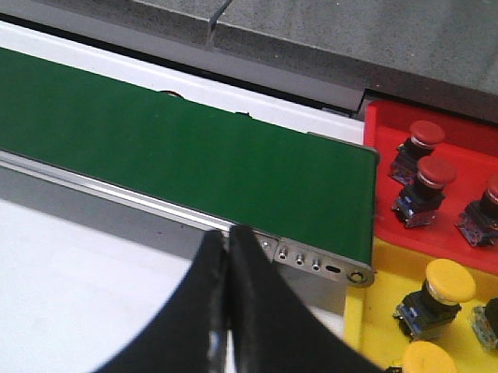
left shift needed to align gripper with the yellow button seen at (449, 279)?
no

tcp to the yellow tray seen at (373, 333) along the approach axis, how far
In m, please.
approx. 0.221 metres

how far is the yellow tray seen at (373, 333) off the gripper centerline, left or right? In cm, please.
right: 12.5 centimetres

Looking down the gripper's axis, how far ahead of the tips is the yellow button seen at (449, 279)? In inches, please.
approx. 8.0 inches

